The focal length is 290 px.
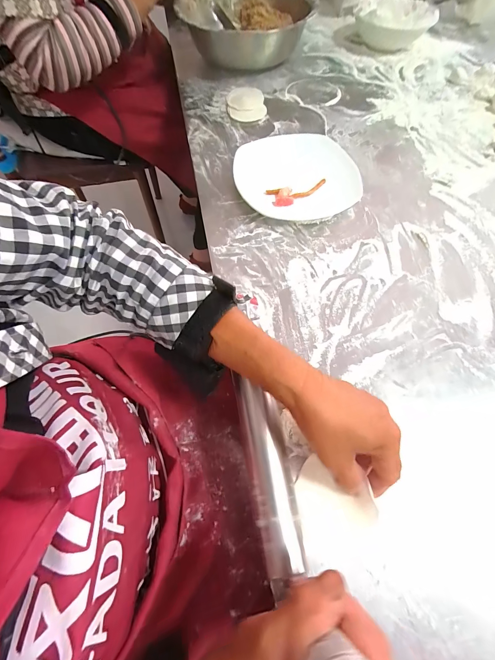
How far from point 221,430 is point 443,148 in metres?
0.573

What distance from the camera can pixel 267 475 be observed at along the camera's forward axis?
0.245 meters

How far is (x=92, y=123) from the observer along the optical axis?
1.917 feet

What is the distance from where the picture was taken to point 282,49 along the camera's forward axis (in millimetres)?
586

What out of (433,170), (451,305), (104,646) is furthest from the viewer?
(433,170)

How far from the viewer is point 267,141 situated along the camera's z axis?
449mm

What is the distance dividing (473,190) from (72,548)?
2.046ft

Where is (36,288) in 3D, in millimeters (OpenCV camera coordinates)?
(-157, -31, 206)

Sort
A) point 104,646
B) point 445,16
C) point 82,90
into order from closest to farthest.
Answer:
1. point 104,646
2. point 82,90
3. point 445,16

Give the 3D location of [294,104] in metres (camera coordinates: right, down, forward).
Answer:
(0.088, -0.426, 0.525)

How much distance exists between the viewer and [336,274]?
370mm

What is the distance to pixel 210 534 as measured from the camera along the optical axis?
291 millimetres

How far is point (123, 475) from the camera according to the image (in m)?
0.236

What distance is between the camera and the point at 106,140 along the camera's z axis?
2.047 ft

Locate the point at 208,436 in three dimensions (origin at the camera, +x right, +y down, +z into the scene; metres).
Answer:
(-0.049, 0.129, 0.363)

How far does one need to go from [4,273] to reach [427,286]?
0.419 m

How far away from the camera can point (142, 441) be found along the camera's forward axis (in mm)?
291

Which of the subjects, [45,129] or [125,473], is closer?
[125,473]

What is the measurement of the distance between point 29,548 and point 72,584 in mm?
57

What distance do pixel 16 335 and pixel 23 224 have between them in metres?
0.073

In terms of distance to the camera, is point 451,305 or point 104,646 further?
point 451,305

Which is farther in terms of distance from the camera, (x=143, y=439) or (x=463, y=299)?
(x=463, y=299)

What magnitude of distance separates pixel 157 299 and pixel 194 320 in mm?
35
